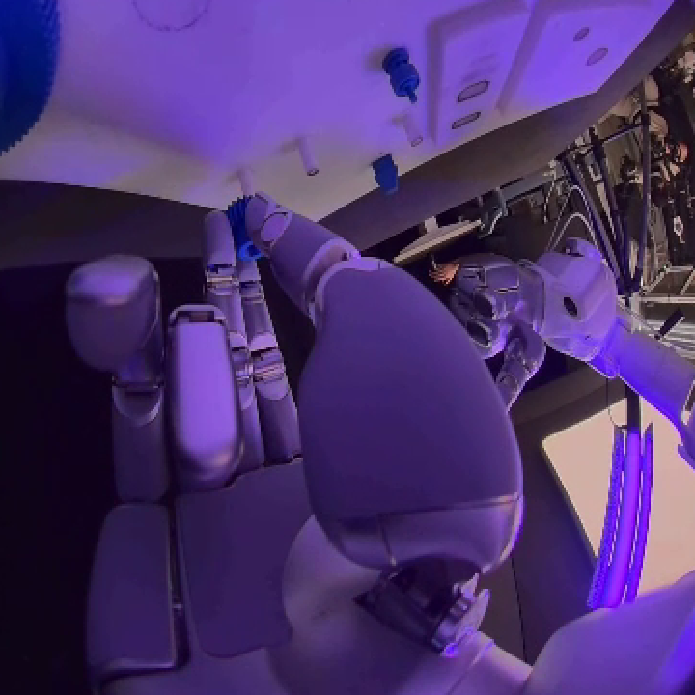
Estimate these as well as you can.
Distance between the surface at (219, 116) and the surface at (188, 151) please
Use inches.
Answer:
0.9
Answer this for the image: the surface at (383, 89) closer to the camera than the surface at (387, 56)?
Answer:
nope
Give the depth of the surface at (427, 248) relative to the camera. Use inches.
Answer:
59.9
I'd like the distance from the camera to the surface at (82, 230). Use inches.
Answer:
3.8
